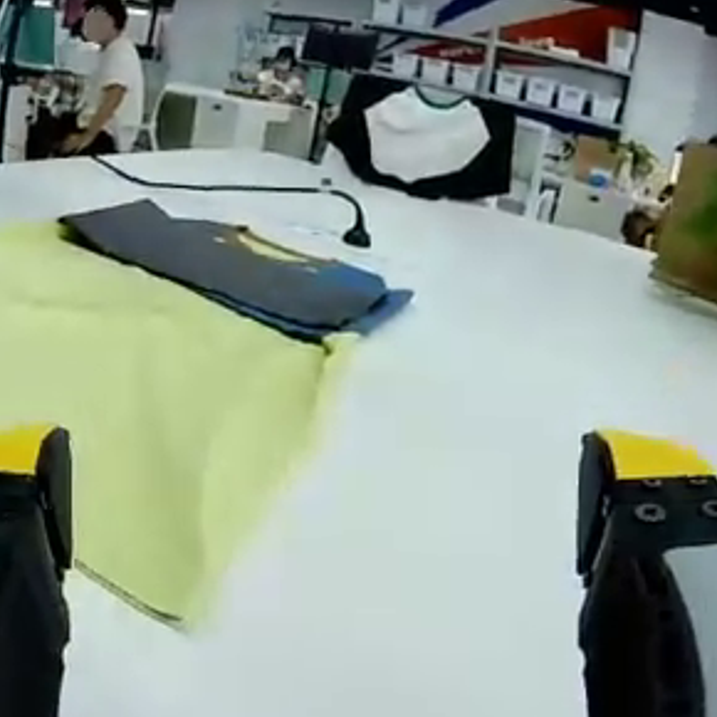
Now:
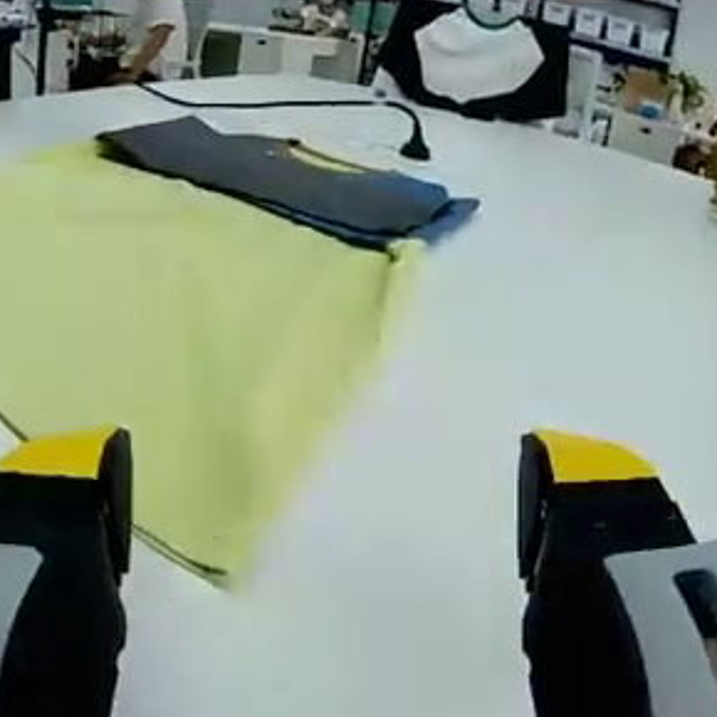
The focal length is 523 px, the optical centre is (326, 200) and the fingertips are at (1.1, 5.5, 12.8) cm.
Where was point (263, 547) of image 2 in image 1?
[213, 599]
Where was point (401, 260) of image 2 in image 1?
[335, 353]
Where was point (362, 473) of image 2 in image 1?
[294, 541]
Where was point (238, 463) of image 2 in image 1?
[188, 527]
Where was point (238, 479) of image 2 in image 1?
[188, 541]
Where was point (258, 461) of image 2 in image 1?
[206, 526]
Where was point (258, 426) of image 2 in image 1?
[204, 497]
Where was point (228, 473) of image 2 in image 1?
[179, 535]
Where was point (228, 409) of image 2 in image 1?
[176, 481]
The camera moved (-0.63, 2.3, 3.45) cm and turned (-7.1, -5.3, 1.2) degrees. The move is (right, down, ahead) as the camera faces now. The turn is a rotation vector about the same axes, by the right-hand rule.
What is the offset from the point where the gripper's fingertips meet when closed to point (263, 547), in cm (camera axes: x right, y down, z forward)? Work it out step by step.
In image 1: (213, 599)
Lens distortion: too large to triangulate
Estimated depth ≈ 13.3 cm
Right of the camera ≈ -1.9 cm
Down from the camera ≈ 10.6 cm
Offset = (right, down, depth) - fingertips = (-1.9, 10.6, 13.3) - (1.1, 5.5, 12.8) = (-3.0, 5.1, 0.5) cm
Between the fingers? no
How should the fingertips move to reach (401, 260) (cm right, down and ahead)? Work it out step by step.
In image 1: (335, 353)
Lens distortion: too large to triangulate
Estimated depth ≈ 32.1 cm
Right of the camera ≈ 4.7 cm
Down from the camera ≈ 3.8 cm
Offset = (right, down, depth) - fingertips = (4.7, 3.8, 32.1) - (1.1, 5.5, 12.8) = (3.6, -1.7, 19.3) cm
Between the fingers? no
